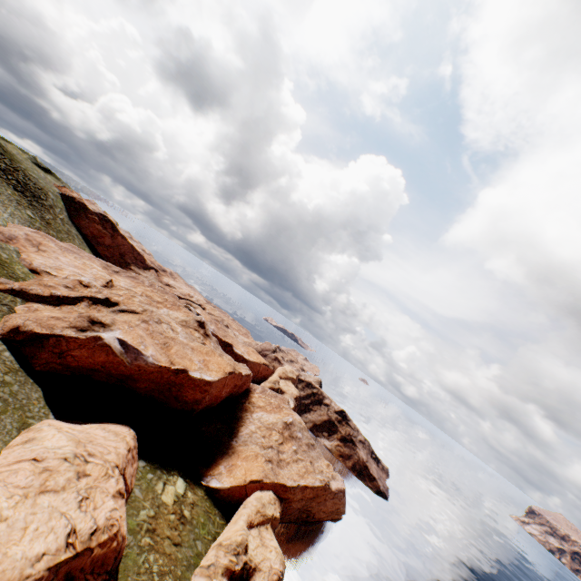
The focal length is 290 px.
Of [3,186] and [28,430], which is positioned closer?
[28,430]

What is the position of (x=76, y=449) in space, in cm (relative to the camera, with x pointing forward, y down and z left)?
(2136, 1171, 1572)

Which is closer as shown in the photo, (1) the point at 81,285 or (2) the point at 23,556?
(2) the point at 23,556

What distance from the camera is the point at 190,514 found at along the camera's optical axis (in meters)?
29.9

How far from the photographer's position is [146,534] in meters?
24.2

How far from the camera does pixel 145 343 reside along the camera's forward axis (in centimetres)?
3553

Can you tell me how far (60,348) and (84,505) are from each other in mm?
16251

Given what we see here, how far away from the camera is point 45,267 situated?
38.6m

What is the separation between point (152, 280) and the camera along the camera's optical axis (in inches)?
2965

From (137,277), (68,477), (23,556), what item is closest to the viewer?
(23,556)

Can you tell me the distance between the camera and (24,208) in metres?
47.8

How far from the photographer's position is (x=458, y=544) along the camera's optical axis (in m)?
74.4

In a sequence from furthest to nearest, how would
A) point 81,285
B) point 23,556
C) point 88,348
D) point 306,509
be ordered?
point 306,509 > point 81,285 > point 88,348 > point 23,556

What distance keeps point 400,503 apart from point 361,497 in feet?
63.4

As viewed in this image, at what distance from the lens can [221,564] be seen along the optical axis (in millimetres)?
25953

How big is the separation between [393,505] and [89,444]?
74.0 m

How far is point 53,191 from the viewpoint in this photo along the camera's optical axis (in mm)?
59438

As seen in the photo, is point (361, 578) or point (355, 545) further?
point (355, 545)

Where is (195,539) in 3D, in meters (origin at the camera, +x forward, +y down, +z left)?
(28.08, 24.09, 9.17)

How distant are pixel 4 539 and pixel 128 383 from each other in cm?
2112

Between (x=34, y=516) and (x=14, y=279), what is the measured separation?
27.3 metres

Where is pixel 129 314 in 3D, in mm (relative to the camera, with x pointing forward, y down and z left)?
(40906, 3388, 22690)

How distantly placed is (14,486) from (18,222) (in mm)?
42686
